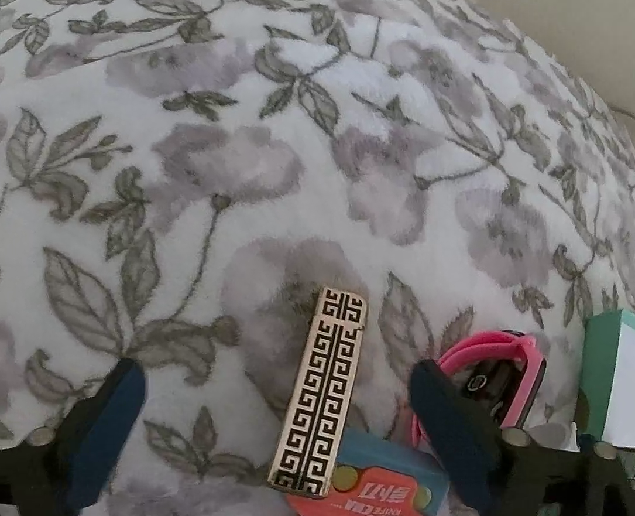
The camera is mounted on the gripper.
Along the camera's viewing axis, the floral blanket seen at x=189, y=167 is 16 cm out.
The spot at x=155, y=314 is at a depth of 13 cm.
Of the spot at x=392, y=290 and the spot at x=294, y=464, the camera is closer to the spot at x=294, y=464.
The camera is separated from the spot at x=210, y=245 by 15 cm.
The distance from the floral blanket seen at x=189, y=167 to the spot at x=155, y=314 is 7 cm.
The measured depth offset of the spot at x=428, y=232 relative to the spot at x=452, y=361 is 3 cm.
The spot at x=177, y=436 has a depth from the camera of 12 cm.
